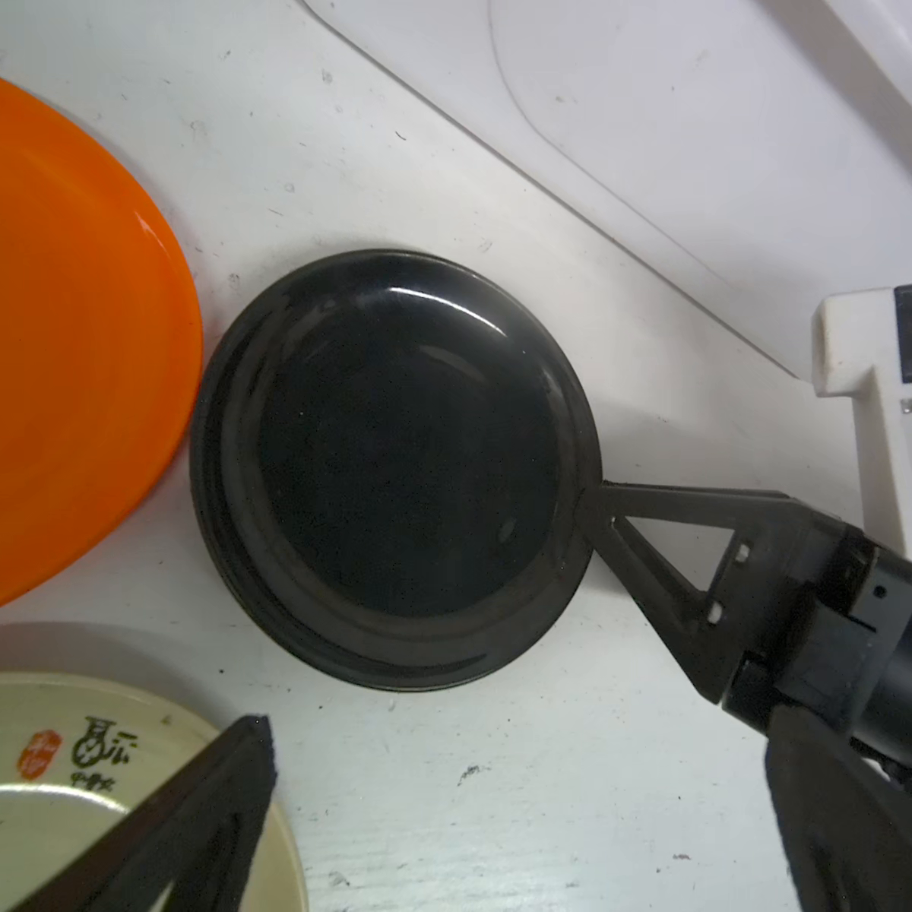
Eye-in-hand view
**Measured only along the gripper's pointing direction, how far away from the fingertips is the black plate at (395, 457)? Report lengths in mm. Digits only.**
107

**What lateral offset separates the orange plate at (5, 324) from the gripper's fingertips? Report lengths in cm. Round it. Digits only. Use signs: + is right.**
-14

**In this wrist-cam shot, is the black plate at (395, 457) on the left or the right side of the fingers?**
left

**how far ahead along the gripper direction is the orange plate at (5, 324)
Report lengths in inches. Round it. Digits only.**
3

